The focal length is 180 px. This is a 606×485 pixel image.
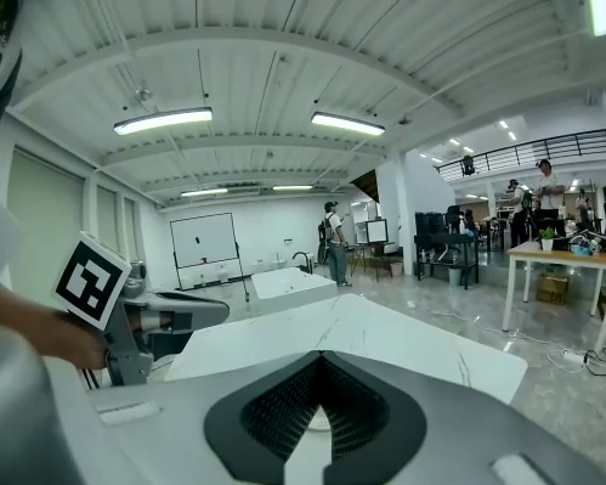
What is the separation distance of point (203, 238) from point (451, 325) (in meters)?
4.104

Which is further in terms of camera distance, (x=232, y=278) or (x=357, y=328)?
(x=232, y=278)

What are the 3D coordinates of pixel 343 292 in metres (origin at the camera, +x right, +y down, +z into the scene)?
(0.713, 0.893, 3.152)

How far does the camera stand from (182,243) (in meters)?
3.288

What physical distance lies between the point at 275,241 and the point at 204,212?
6.833ft

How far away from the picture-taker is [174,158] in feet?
10.403

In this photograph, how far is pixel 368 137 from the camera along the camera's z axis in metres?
3.030

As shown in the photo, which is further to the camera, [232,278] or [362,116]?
[232,278]

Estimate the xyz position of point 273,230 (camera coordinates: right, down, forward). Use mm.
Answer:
(-764, -322, 4839)

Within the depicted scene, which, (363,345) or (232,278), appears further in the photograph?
(232,278)

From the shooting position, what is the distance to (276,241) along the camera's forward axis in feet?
15.830

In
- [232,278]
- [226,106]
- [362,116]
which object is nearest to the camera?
[226,106]

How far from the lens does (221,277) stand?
4.612 m

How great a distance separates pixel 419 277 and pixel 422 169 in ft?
10.027

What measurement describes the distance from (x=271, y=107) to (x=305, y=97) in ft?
1.614

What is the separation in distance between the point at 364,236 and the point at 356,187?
7.083ft

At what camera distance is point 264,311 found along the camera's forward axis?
1.548 m

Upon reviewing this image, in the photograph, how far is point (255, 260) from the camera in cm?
473.3

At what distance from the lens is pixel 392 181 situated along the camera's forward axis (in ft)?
14.005

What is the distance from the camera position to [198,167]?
12.537 feet

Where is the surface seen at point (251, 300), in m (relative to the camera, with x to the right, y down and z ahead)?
(-0.977, 1.079, 3.325)

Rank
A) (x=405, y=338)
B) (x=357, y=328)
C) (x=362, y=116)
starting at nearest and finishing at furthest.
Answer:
(x=405, y=338) < (x=357, y=328) < (x=362, y=116)

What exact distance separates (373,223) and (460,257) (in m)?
1.737
